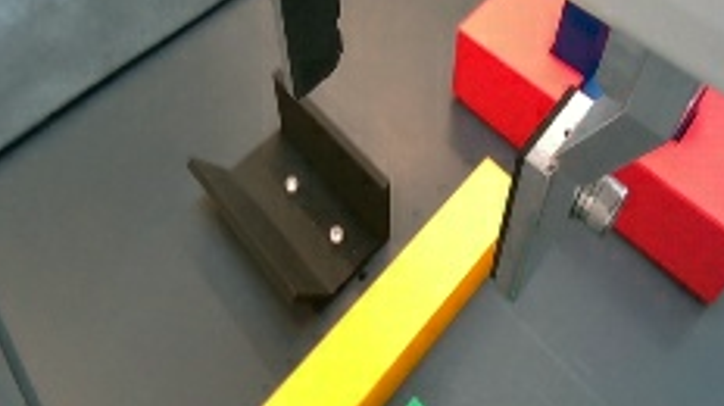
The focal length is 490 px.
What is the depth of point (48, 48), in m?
0.411
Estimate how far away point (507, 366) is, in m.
0.318
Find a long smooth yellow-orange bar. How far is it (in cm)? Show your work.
Position in the image: (335, 395)
Edge pixels: (363, 295), (428, 348)
Apparent size = sqrt((428 - 363)**2 + (348 - 295)**2) = 84 px
Physical size ~ 5.0 cm
Depth = focal length * physical size / apparent size = 490 * 5.0 / 84 = 29.2 cm
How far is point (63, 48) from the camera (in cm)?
41.6
